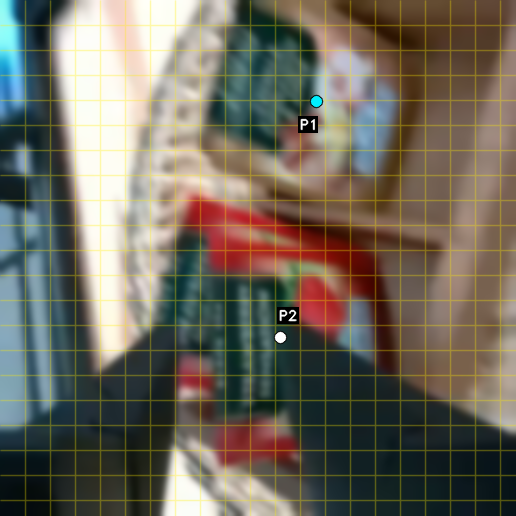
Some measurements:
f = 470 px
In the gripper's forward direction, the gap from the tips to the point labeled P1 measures 7 centimetres.
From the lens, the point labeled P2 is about 10 centimetres away.
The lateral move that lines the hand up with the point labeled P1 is 3 centimetres to the right.
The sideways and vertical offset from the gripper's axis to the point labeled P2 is 1 centimetre to the right and 0 centimetres up.
